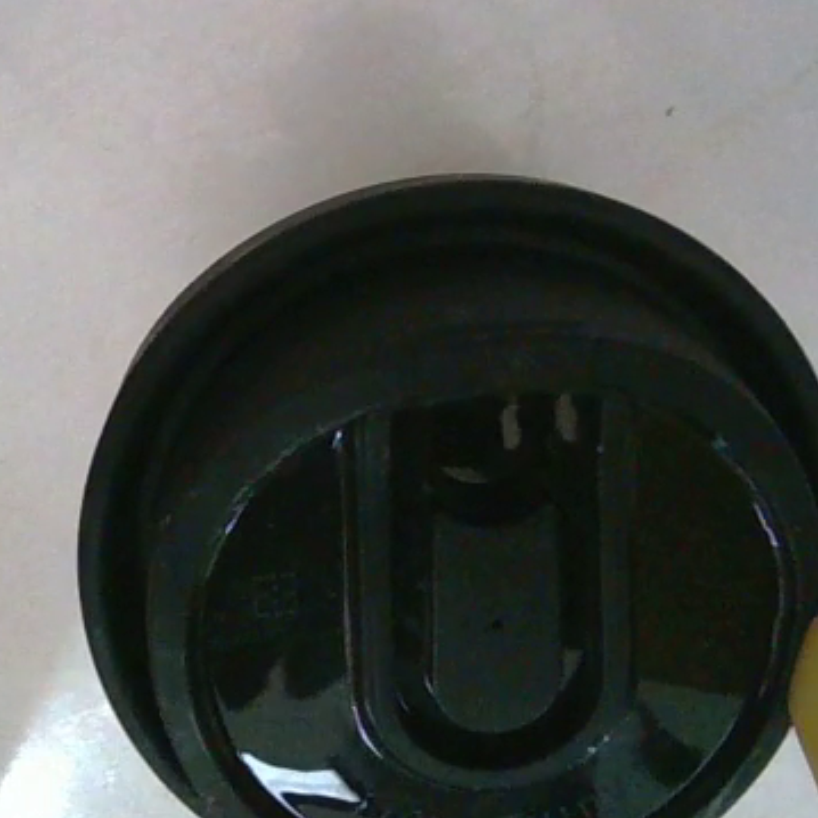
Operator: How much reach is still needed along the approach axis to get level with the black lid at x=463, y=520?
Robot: around 0.4 in
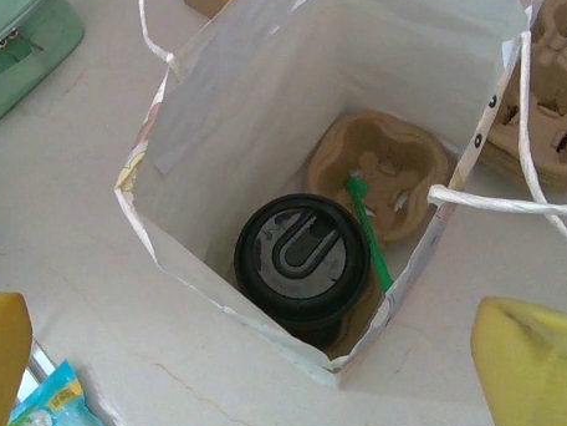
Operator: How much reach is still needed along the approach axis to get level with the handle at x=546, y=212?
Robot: around 2.1 in
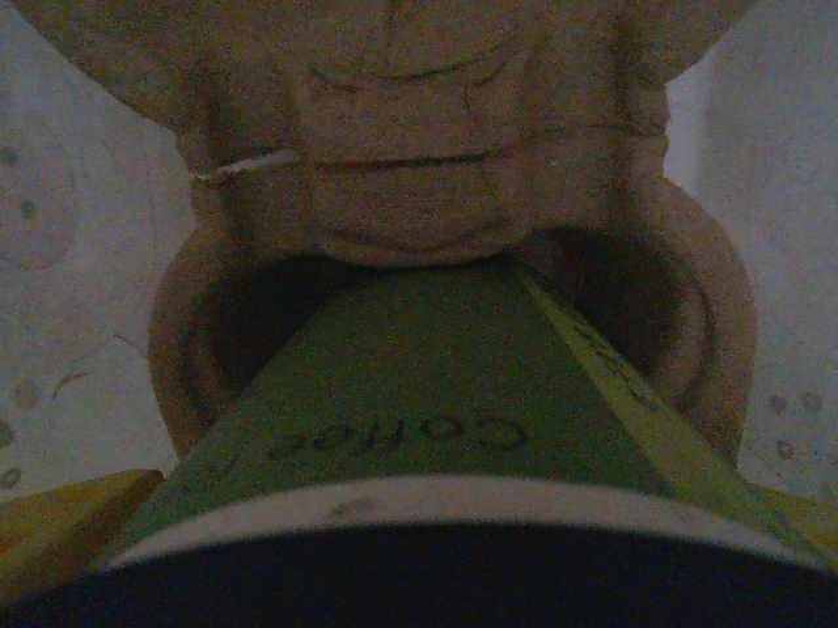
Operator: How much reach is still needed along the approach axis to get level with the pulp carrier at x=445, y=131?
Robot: around 0.7 in
